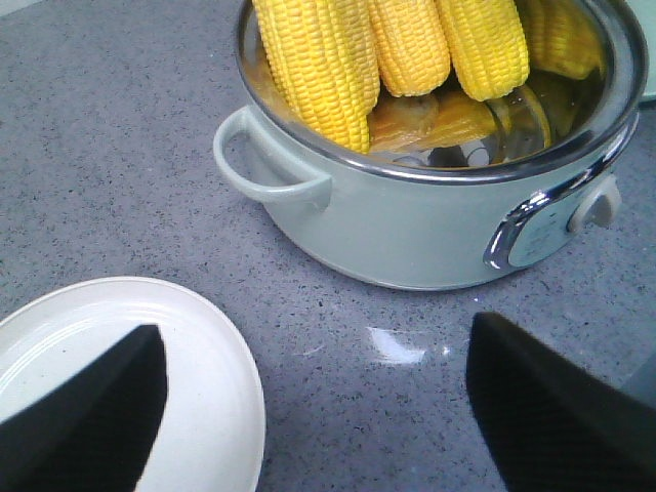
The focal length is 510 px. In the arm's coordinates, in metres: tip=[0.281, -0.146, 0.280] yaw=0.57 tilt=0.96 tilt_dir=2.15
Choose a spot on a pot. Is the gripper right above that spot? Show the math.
Pot: pixel (434, 219)
Spot straight below the gripper: (317, 472)
Offset right in the image ≈ 0.060 m
Offset up in the image ≈ 0.105 m
Image right, in the arm's axes = (cos(yaw), sin(yaw)) = (cos(0.57), sin(0.57)) = (0.842, 0.540)
Image up, in the arm's axes = (-sin(yaw), cos(yaw)) = (-0.540, 0.842)
Move = offset right × image right + offset up × image up = 0.060 × (0.842, 0.540) + 0.105 × (-0.540, 0.842) = (-0.006, 0.121) m
New position = tip + move = (0.281, -0.146) + (-0.006, 0.121) = (0.275, -0.025) m
Distance to move = √((-0.006)² + 0.121²) = 0.121 m
Lined up (within 0.02 m)? 0.121 ≥ 0.02, so no
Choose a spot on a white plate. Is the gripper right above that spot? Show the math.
White plate: pixel (208, 448)
Spot straight below the gripper: (317, 472)
Offset right in the image ≈ -0.063 m
Offset up in the image ≈ 0.012 m
Image right, in the arm's axes = (cos(yaw), sin(yaw)) = (cos(0.57), sin(0.57)) = (0.842, 0.540)
Image up, in the arm's axes = (-sin(yaw), cos(yaw)) = (-0.540, 0.842)
Move = offset right × image right + offset up × image up = -0.063 × (0.842, 0.540) + 0.012 × (-0.540, 0.842) = (-0.060, -0.024) m
New position = tip + move = (0.281, -0.146) + (-0.060, -0.024) = (0.221, -0.170) m
Distance to move = √((-0.060)² + (-0.024)²) = 0.065 m
Lined up (within 0.02 m)? 0.065 ≥ 0.02, so no
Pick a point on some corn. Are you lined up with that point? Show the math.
Corn: pixel (411, 43)
Spot straight below the gripper: (317, 472)
Offset right in the image ≈ 0.065 m
Offset up in the image ≈ 0.251 m
Image right, in the arm's axes = (cos(yaw), sin(yaw)) = (cos(0.57), sin(0.57)) = (0.842, 0.540)
Image up, in the arm's axes = (-sin(yaw), cos(yaw)) = (-0.540, 0.842)
Move = offset right × image right + offset up × image up = 0.065 × (0.842, 0.540) + 0.251 × (-0.540, 0.842) = (-0.081, 0.246) m
New position = tip + move = (0.281, -0.146) + (-0.081, 0.246) = (0.200, 0.100) m
Distance to move = √((-0.081)² + 0.246²) = 0.259 m
Lined up (within 0.02 m)? 0.259 ≥ 0.02, so no
